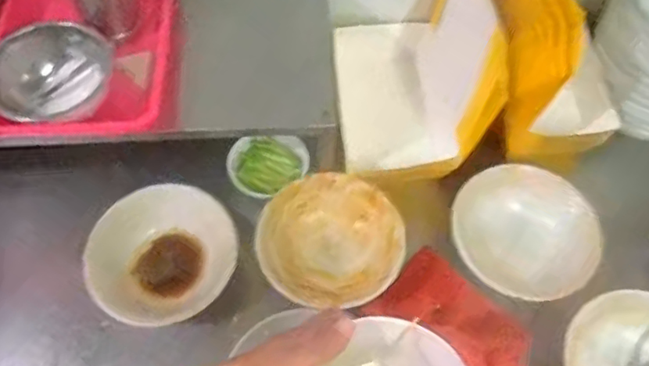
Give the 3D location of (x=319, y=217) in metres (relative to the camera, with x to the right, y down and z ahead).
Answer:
(-0.006, 0.040, 0.668)

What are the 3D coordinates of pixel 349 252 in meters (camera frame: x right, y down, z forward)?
(0.028, 0.080, 0.664)

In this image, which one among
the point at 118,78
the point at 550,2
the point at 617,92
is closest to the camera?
the point at 550,2

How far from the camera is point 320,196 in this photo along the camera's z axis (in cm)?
66.8

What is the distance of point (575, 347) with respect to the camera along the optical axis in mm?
589

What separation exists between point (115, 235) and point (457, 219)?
38.5cm

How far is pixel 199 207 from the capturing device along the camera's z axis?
0.67 metres

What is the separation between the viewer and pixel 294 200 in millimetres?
664

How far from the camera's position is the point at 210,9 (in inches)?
25.89

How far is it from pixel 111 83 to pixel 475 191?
1.352 feet

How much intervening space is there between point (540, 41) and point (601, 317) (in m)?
0.29

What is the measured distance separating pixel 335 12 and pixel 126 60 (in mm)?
258

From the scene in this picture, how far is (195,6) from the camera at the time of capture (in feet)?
2.12

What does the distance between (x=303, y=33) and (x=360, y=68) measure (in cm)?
9.1

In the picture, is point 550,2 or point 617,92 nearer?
point 550,2

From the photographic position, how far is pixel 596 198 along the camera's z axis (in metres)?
0.97

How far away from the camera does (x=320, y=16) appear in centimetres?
70.8

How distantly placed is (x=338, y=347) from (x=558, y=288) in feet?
0.94

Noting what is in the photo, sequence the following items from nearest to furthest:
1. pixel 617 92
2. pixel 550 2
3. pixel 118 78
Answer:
pixel 550 2, pixel 118 78, pixel 617 92

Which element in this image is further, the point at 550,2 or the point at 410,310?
the point at 410,310

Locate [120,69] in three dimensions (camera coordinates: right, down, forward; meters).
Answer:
(-0.215, -0.120, 0.611)

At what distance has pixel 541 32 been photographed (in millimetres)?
546
